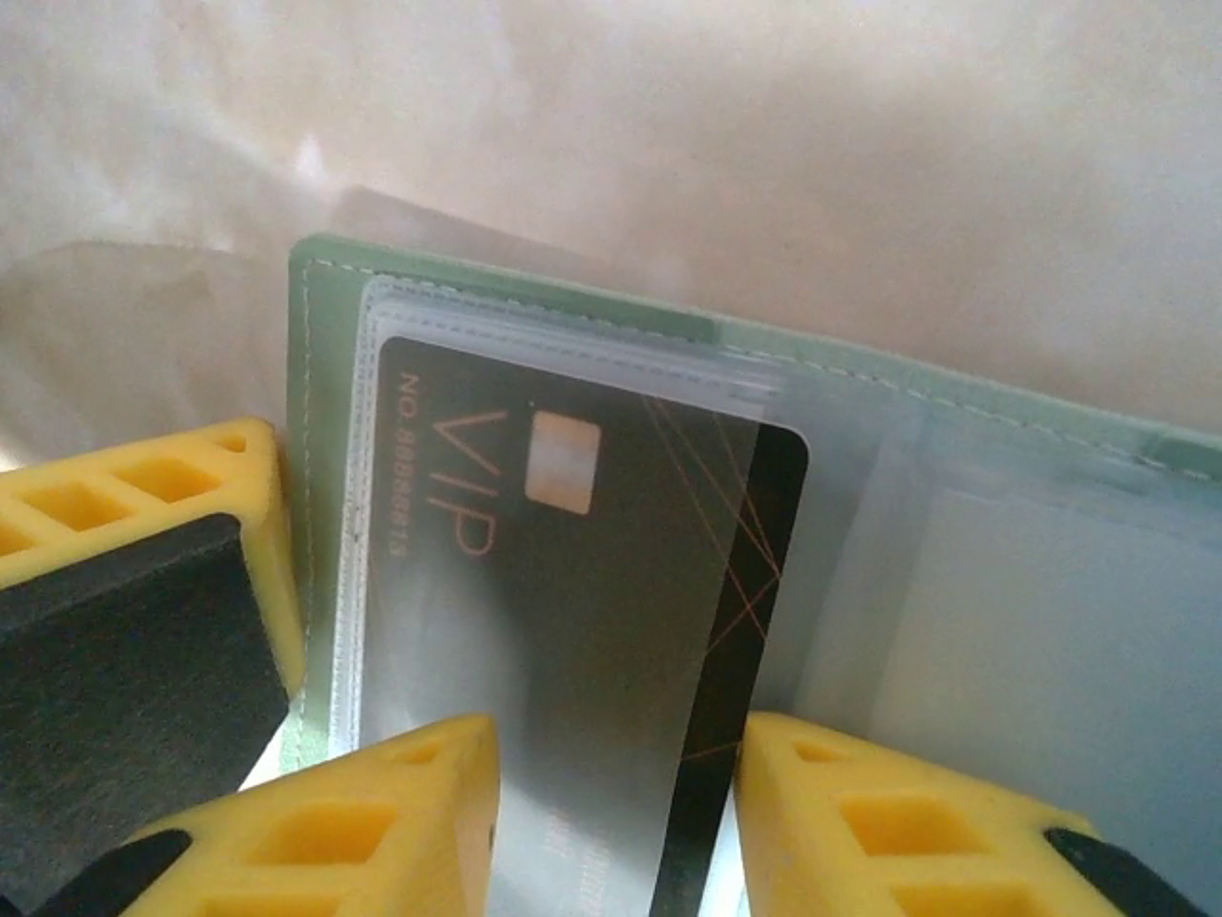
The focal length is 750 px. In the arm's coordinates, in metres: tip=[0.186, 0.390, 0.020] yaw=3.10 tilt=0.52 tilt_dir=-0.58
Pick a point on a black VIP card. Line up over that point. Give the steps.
Black VIP card: pixel (579, 539)
Spot straight below the gripper: (628, 737)
Offset right in the image ≈ -0.006 m
Offset up in the image ≈ 0.027 m
Image right, in the arm's axes = (cos(yaw), sin(yaw)) = (cos(3.10), sin(3.10)) = (-0.999, 0.042)
Image up, in the arm's axes = (-sin(yaw), cos(yaw)) = (-0.042, -0.999)
Move = offset right · image right + offset up · image up = -0.006 · (-0.999, 0.042) + 0.027 · (-0.042, -0.999) = (0.005, -0.027) m
New position = tip + move = (0.186, 0.390) + (0.005, -0.027) = (0.191, 0.363) m
Distance to move = √(0.005² + (-0.027)²) = 0.027 m
Lined up already (within 0.02 m)? 0.027 ≥ 0.02, so no
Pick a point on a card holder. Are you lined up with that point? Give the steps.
Card holder: pixel (999, 610)
Spot straight below the gripper: (628, 737)
Offset right in the image ≈ 0.041 m
Offset up in the image ≈ 0.023 m
Image right, in the arm's axes = (cos(yaw), sin(yaw)) = (cos(3.10), sin(3.10)) = (-0.999, 0.042)
Image up, in the arm's axes = (-sin(yaw), cos(yaw)) = (-0.042, -0.999)
Move = offset right · image right + offset up · image up = 0.041 · (-0.999, 0.042) + 0.023 · (-0.042, -0.999) = (-0.042, -0.021) m
New position = tip + move = (0.186, 0.390) + (-0.042, -0.021) = (0.144, 0.369) m
Distance to move = √((-0.042)² + (-0.021)²) = 0.047 m
Lined up (within 0.02 m)? 0.047 ≥ 0.02, so no
